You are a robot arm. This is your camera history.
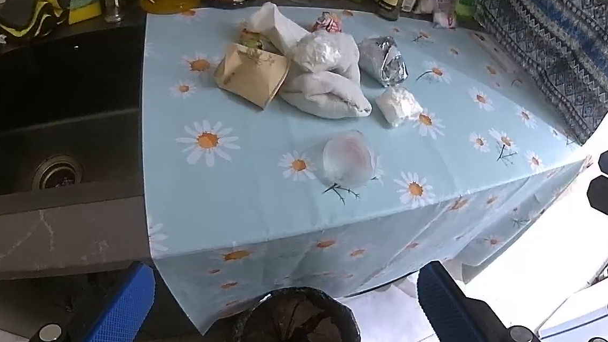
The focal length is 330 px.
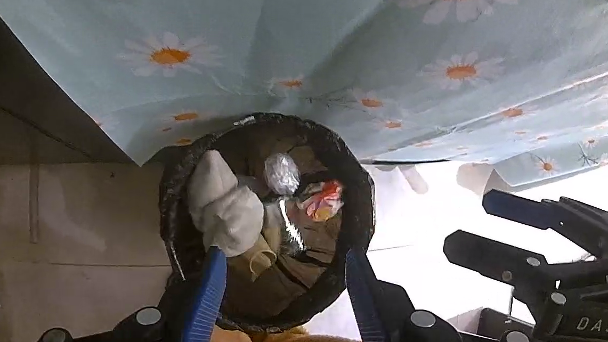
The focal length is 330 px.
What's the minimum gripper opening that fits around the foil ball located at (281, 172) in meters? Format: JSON {"answer_m": 0.049}
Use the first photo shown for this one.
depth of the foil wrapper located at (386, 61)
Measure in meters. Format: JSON {"answer_m": 0.435}
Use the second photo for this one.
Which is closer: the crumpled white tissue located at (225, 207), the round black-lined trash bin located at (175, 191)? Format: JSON {"answer": "round black-lined trash bin"}
